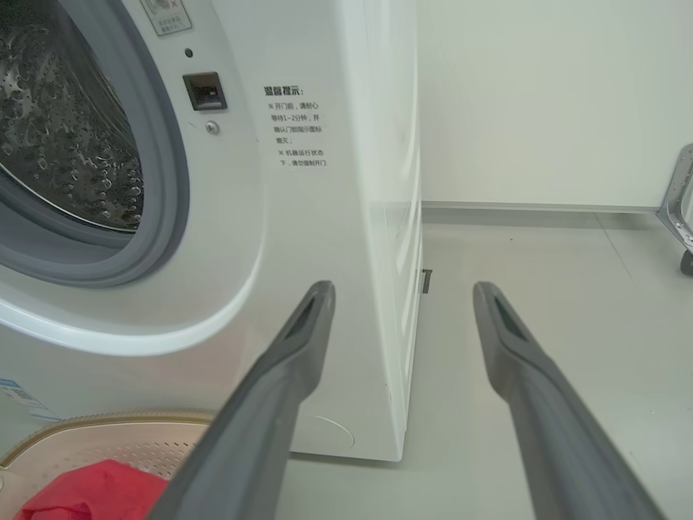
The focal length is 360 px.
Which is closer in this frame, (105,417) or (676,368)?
(105,417)

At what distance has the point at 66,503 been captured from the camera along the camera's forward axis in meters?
0.332

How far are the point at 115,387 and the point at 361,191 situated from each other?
397mm

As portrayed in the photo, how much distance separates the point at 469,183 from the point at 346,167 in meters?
0.681

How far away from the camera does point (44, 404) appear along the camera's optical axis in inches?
20.03

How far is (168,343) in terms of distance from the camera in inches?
14.34

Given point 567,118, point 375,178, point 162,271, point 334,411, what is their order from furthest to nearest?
point 567,118 → point 334,411 → point 162,271 → point 375,178

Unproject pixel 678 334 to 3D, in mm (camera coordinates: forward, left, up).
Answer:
(538, -581, -127)

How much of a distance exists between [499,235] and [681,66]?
46.4 centimetres

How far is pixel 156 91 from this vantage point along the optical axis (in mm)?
234

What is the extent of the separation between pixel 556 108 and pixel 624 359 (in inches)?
19.47

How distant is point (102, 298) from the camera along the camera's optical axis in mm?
365

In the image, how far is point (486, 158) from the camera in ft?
2.542

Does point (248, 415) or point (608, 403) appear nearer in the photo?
point (248, 415)

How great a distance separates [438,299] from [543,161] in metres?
0.384

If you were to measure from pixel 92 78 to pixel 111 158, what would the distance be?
0.445ft

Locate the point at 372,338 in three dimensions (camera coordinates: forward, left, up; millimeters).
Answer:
(297, -21, -66)

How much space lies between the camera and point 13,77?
50.5 centimetres

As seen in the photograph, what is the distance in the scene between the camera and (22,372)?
1.508ft

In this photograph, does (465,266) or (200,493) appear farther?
(465,266)

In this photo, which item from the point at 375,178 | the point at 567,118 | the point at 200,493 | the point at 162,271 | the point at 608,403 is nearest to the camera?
the point at 200,493

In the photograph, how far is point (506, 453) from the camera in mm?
435

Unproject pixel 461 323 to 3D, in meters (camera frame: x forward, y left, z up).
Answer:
(0.639, -0.214, -0.118)
